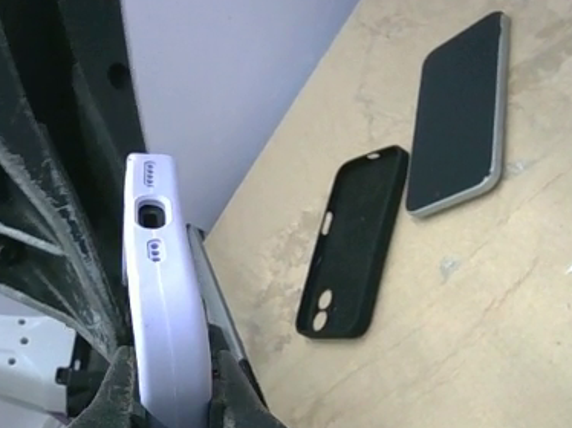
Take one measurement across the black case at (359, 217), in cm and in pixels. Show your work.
Actual size ≈ 15.3 cm
Edges: (329, 338), (376, 150)
Size in the image = √((376 − 329)² + (338 − 150)²) = 194 px
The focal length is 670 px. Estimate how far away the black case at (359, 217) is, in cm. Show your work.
Depth = focal length × actual size ÷ size in the image = 670 × 15.3 ÷ 194 = 52.8 cm
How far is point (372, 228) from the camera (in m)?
0.490
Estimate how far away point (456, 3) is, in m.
0.508
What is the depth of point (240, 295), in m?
0.646
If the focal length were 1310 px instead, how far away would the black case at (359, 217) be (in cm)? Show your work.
Depth = focal length × actual size ÷ size in the image = 1310 × 15.3 ÷ 194 = 103.3 cm
